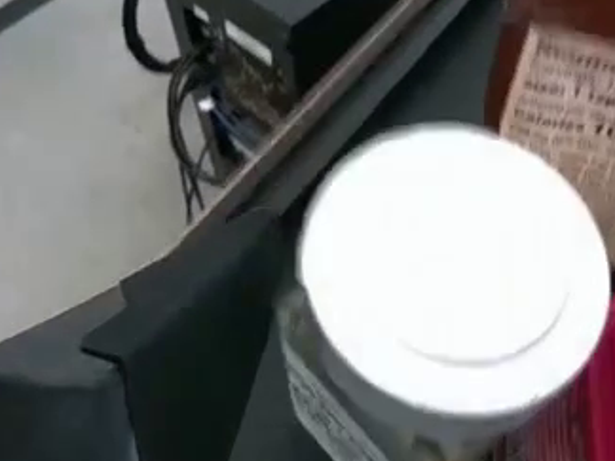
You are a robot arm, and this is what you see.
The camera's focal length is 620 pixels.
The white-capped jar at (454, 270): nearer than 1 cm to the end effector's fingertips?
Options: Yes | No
No
